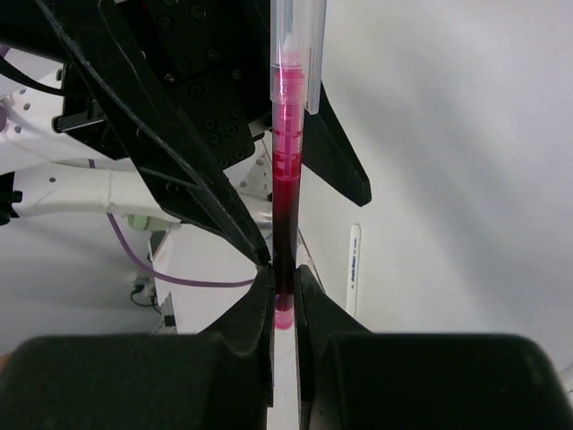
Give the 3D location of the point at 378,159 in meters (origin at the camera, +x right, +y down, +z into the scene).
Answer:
(0.108, -0.076, 0.447)

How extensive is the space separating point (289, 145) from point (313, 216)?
422mm

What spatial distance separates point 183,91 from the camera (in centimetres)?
16.4

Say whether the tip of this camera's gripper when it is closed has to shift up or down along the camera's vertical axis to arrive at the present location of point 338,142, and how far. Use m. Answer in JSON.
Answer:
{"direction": "up", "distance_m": 0.052}

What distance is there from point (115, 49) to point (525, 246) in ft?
1.106

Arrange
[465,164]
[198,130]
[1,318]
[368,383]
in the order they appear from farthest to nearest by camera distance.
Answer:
1. [1,318]
2. [465,164]
3. [198,130]
4. [368,383]

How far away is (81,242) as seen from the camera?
1.133m

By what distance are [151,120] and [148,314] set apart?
5.193 ft

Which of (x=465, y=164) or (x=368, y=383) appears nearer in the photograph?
(x=368, y=383)

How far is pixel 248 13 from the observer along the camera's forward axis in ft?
0.506

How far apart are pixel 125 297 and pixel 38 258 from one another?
38.2 cm

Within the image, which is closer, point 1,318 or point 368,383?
point 368,383

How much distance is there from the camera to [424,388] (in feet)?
0.102

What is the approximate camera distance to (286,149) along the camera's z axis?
0.111 metres

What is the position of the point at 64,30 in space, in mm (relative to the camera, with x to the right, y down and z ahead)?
(-77, -64, 118)

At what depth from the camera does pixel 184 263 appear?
88.4 cm

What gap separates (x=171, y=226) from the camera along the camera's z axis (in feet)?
2.973

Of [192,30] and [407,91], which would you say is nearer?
[192,30]

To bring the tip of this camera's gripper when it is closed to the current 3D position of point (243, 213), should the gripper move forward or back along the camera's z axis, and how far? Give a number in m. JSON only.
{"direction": "back", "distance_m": 0.019}

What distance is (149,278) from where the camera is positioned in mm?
1372

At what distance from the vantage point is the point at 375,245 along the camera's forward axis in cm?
43.8

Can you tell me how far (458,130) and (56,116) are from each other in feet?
1.246

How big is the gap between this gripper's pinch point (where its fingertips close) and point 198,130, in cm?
8.4

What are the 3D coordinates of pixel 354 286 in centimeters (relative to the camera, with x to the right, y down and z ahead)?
(7.8, 8.6, 45.2)

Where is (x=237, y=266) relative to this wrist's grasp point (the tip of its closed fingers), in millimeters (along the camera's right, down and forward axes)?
(-104, 70, 534)

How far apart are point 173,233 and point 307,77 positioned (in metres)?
0.929

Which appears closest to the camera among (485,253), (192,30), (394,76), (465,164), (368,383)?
(368,383)
